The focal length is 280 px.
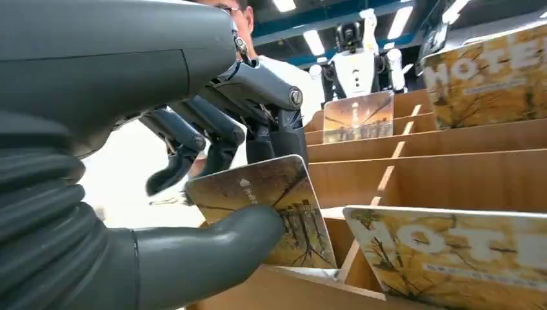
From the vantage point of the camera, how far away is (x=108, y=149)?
599 millimetres

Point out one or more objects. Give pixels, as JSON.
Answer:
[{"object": "card", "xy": [295, 223]}]

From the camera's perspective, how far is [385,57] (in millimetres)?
1977
